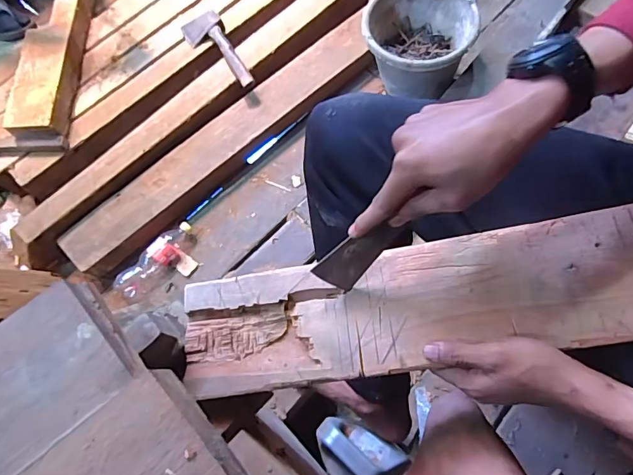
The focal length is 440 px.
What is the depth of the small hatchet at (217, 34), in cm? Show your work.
Opposite edges: (204, 12), (247, 90)
Actual span ≈ 23.3 cm
Span in pixels = sqrt((247 - 204)^2 + (90 - 12)^2) = 89 px
Distance = focal length * actual span / span in pixels = 440 * 23.3 / 89 = 115.2 cm
